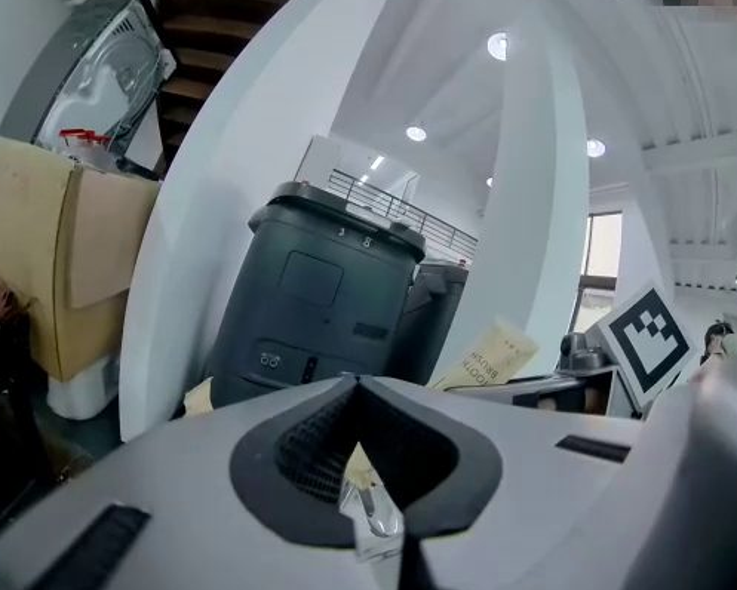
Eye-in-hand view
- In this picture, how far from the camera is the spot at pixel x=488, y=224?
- about 62.7 cm
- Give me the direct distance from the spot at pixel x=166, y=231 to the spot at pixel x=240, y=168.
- about 33.1 cm
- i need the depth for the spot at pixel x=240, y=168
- about 57.8 cm
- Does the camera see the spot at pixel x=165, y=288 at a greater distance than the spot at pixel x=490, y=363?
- yes
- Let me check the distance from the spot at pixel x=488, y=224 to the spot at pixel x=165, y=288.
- about 90.3 cm
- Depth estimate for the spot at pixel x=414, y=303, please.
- about 106.4 cm
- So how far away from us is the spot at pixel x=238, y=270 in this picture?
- about 102.2 cm
